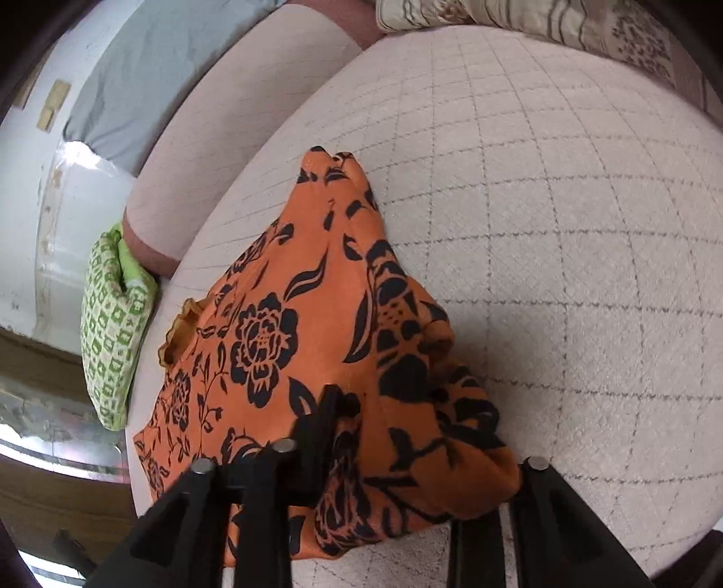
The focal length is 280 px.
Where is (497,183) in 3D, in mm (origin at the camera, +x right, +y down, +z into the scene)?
(66, -64, 114)

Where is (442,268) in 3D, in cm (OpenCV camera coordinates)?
(3.6, -2.1, 12.3)

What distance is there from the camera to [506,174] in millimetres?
112

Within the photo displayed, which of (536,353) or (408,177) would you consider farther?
(408,177)

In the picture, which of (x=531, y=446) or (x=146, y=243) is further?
(x=146, y=243)

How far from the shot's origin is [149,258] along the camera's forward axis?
19.69 inches

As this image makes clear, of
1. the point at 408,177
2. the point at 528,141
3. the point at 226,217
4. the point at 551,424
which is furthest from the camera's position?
the point at 226,217

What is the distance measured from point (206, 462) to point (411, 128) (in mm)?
223

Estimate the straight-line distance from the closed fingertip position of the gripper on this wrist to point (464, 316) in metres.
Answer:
0.057

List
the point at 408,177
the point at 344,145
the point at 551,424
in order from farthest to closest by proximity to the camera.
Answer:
the point at 344,145
the point at 408,177
the point at 551,424

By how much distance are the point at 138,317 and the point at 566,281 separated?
0.702 meters

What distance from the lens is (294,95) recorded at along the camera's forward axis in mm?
363

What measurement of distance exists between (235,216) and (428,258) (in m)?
0.313

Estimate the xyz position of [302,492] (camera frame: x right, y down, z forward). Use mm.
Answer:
(-17, 49, 63)

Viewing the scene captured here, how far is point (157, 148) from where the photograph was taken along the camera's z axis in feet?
1.243

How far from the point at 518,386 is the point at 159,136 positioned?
0.701 m

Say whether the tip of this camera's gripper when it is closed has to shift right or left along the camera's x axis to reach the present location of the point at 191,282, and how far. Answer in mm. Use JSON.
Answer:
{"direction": "left", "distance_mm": 278}

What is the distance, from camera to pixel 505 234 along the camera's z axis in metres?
0.107

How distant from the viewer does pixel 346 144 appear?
0.705ft

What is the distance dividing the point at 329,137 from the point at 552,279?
0.249m

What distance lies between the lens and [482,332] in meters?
0.103

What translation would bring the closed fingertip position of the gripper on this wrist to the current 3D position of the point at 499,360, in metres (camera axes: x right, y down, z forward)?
(0.051, -0.019, -0.033)

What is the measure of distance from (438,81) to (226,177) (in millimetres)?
434

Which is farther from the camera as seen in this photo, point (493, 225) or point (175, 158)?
point (175, 158)

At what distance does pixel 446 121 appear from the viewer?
147mm

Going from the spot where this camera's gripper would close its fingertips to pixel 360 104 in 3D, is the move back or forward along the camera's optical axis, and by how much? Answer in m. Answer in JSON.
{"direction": "forward", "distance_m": 0.097}

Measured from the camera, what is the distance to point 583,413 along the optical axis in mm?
69
